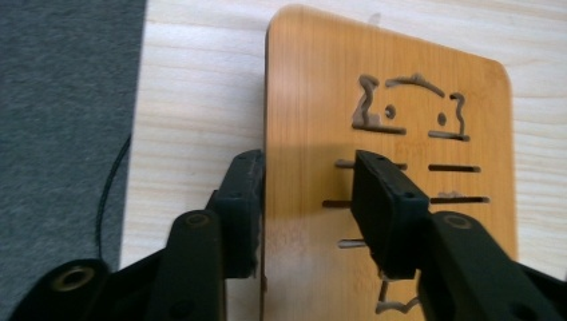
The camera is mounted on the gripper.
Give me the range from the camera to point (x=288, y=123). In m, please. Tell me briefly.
Seen from the camera, point (x=288, y=123) lies at a depth of 0.099 metres.
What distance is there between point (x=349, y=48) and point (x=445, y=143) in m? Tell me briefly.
The distance of point (x=349, y=48) from point (x=445, y=143) is about 0.063 metres.
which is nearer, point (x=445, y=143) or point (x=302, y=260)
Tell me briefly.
Between point (x=445, y=143) and point (x=302, y=260), the one more in the foreground is point (x=302, y=260).
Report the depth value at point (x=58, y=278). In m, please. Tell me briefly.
Looking through the camera, point (x=58, y=278) is about 0.057 metres away.
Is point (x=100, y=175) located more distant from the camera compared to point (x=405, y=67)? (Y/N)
Y
